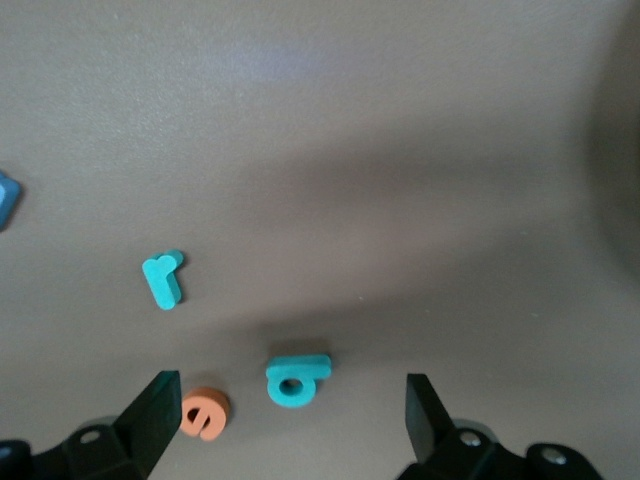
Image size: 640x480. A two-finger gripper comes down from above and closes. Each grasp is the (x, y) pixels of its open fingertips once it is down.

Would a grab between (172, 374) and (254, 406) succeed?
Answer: No

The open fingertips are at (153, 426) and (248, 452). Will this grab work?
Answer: No

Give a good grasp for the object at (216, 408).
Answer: [[165, 395], [247, 423]]

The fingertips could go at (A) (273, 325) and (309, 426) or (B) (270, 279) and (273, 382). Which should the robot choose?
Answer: A

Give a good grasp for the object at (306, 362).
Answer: [[276, 342], [308, 410]]

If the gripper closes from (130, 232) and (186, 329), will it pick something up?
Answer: Yes

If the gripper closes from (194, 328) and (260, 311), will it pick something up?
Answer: No

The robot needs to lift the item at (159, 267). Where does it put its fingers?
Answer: [[132, 320], [209, 229]]

